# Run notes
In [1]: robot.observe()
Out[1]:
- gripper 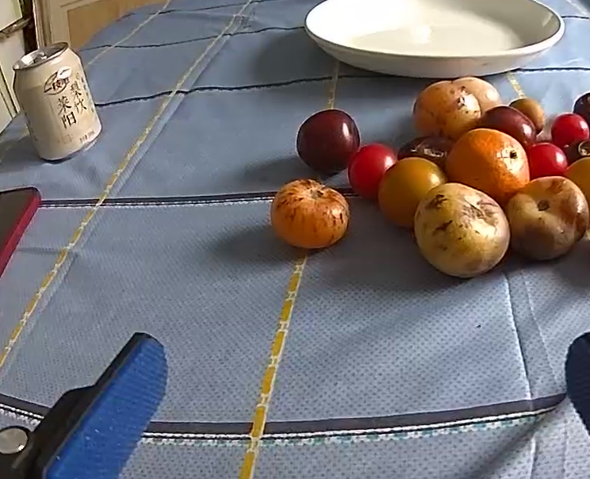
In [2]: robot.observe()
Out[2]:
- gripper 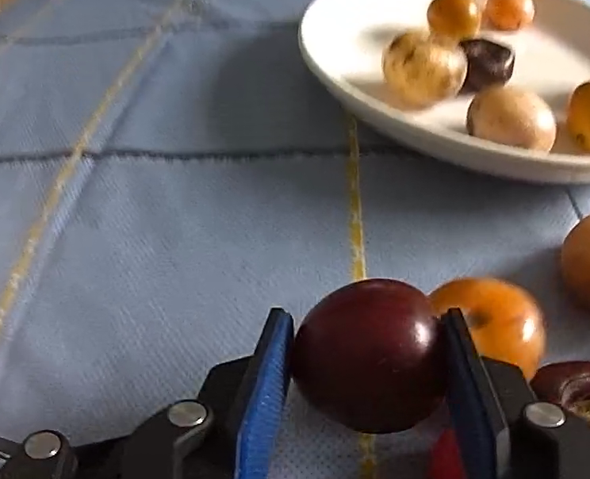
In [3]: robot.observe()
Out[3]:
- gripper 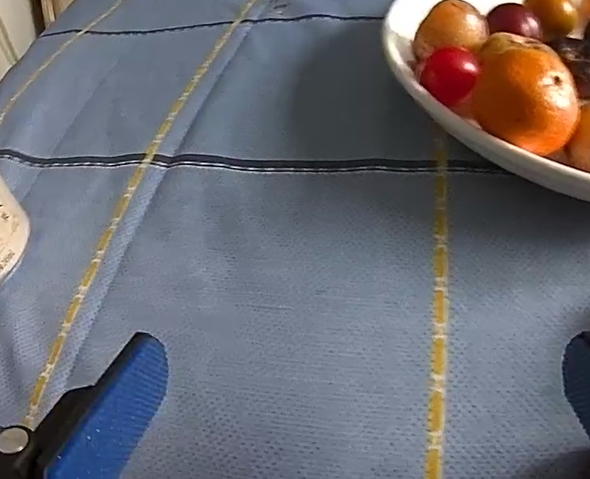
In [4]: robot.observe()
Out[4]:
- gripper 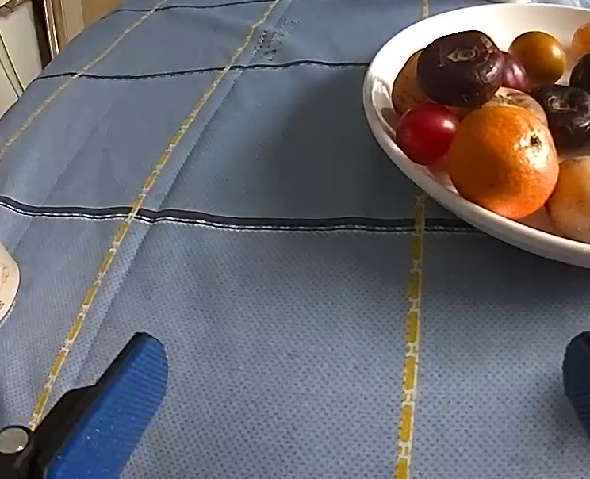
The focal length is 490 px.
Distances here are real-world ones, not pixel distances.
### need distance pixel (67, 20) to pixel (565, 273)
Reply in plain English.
150.8 cm or so.

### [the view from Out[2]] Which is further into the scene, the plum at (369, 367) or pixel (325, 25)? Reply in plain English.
Looks like pixel (325, 25).

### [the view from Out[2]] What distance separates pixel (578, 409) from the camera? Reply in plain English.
It's 12.8 cm away.

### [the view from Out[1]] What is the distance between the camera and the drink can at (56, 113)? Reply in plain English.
It's roughly 36.6 cm from the lens.

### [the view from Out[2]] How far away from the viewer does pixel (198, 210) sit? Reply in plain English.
Roughly 22.6 cm.

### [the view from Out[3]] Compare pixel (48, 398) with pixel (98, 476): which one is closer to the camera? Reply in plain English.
That would be pixel (98, 476).

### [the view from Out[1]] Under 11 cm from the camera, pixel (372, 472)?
no

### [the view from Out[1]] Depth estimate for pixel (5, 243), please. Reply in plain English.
Maybe 30.3 cm.

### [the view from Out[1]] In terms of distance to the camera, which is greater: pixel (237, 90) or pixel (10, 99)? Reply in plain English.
Pixel (10, 99) lies farther out.

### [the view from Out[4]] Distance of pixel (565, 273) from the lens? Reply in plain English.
Around 19.0 cm.

